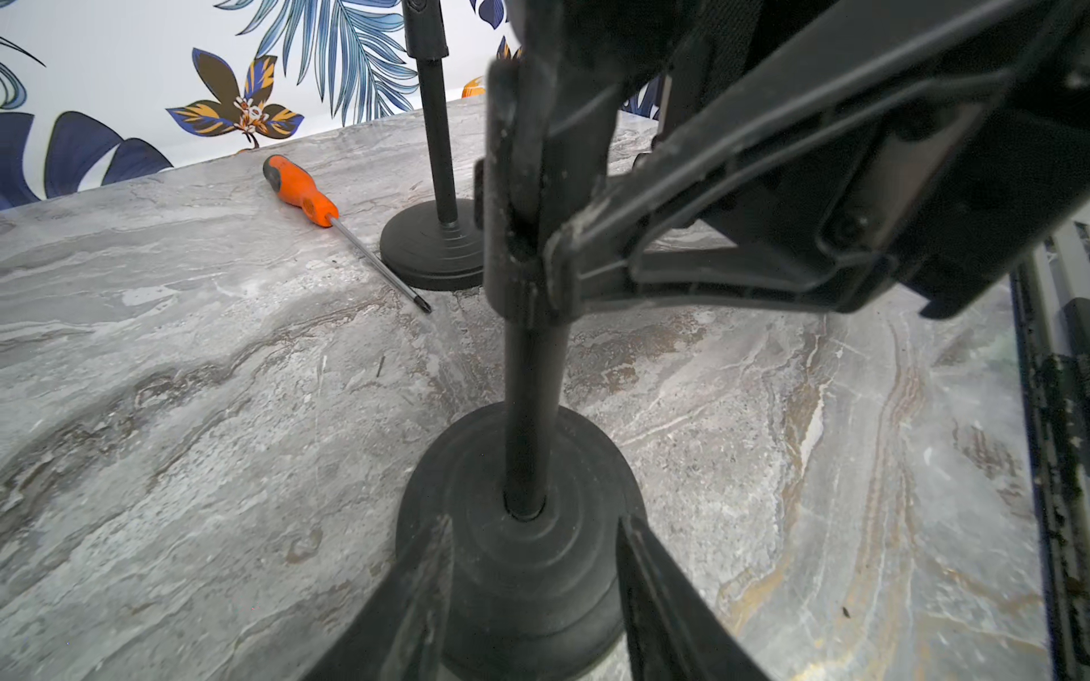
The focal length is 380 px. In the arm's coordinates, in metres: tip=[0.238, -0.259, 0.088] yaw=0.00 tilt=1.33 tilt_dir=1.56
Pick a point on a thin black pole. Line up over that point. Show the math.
Thin black pole: pixel (528, 414)
Going straight down, the gripper lands at: (529, 615)
Error right in the picture ~ -0.003 m
Error up in the picture ~ 0.026 m
Picture right, in the arm's axes = (cos(yaw), sin(yaw)) = (cos(0.00), sin(0.00)) = (1.000, 0.000)
Picture up, in the arm's axes = (-sin(yaw), cos(yaw)) = (0.000, 1.000)
Move = error right * picture right + error up * picture up = -0.003 * (1.000, 0.000) + 0.026 * (0.000, 1.000) = (-0.003, 0.026) m
Goal = tip + move = (0.238, -0.259) + (-0.003, 0.026) = (0.235, -0.233) m
Distance to move = sqrt((-0.003)**2 + 0.026**2) = 0.026 m
Lined up to begin with (within 0.02 m)? 0.026 >= 0.02, so no
